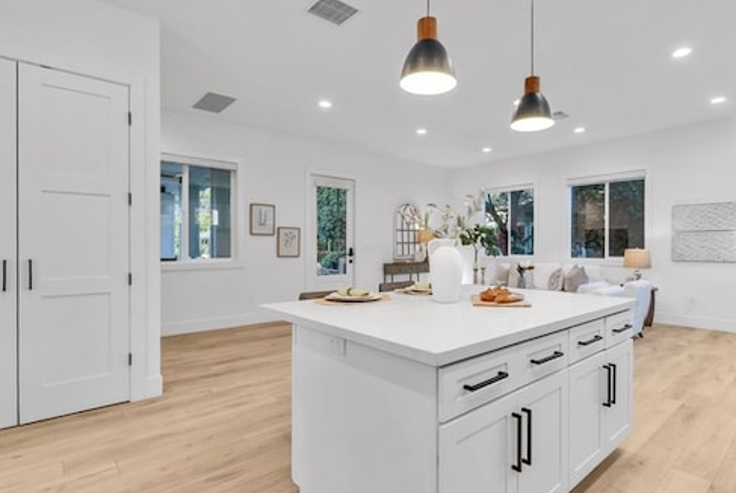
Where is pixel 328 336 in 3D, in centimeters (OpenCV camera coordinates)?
(-14, 35, 158)

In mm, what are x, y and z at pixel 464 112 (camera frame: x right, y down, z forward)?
(1266, -1710, 5061)

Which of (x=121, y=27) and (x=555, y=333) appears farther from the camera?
(x=121, y=27)

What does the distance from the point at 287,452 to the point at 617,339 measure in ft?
6.20

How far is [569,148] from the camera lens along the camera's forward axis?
6.62 metres

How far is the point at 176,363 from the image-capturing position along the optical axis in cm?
411

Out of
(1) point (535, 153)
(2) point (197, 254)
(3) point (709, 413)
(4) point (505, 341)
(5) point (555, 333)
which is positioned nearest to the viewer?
(4) point (505, 341)

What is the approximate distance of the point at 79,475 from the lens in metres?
2.19

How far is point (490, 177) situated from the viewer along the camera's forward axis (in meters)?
7.94

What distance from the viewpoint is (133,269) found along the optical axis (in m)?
3.16

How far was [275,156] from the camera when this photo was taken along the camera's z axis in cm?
627

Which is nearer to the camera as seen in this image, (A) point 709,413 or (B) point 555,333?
(B) point 555,333

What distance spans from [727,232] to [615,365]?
4674 millimetres

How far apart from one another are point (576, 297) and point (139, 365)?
308cm

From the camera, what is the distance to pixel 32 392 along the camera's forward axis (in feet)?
9.31

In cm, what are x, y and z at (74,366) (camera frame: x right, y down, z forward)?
(-196, 82, 296)

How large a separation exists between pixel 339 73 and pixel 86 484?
11.8 ft

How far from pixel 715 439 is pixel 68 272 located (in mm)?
4265

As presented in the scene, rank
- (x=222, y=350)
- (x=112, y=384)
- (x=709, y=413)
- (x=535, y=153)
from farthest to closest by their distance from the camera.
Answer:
(x=535, y=153), (x=222, y=350), (x=112, y=384), (x=709, y=413)

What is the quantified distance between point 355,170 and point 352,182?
22cm

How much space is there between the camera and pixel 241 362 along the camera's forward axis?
4.11 meters

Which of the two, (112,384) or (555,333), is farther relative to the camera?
(112,384)

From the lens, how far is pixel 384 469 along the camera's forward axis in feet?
4.25
